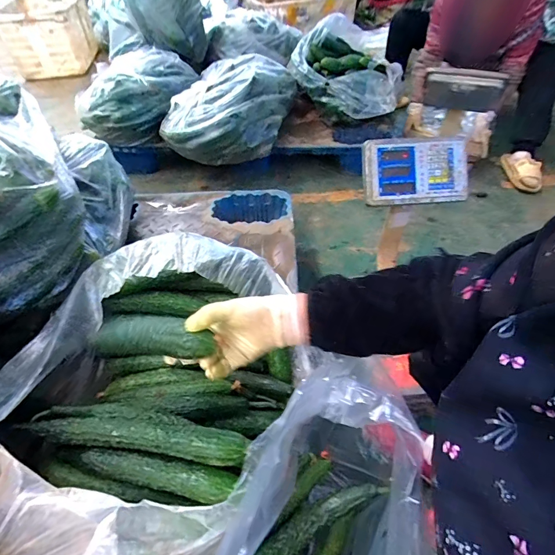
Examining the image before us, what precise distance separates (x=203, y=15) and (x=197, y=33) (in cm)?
8.6

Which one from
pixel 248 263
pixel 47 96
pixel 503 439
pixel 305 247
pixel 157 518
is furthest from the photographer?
pixel 47 96

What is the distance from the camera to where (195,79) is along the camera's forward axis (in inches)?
54.82

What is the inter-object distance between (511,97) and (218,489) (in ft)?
6.852

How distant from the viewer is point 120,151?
4.506 feet

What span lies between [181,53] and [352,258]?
1172 millimetres

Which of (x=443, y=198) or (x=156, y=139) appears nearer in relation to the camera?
(x=443, y=198)

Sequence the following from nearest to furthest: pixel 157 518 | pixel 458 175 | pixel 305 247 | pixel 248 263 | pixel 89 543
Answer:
pixel 89 543 → pixel 157 518 → pixel 248 263 → pixel 458 175 → pixel 305 247

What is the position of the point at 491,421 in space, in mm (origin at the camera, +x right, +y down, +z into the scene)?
(139, 94, 227)

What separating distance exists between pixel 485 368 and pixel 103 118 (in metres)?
1.405

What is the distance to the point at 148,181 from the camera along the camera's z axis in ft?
4.867

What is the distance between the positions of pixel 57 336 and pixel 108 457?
0.666 feet

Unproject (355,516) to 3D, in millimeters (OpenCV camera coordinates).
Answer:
(119, 366, 534)

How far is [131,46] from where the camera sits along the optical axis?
60.60 inches

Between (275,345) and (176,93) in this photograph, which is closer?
(275,345)

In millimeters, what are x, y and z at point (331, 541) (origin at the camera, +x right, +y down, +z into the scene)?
(78, 385, 507)

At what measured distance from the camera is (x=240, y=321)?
1.382 ft

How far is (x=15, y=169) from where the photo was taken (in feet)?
1.750

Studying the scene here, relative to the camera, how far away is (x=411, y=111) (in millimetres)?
1686

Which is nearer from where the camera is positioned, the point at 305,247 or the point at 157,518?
the point at 157,518

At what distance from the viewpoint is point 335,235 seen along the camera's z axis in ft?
4.148

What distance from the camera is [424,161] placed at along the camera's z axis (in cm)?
82.9

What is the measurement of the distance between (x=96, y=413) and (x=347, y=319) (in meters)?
0.377
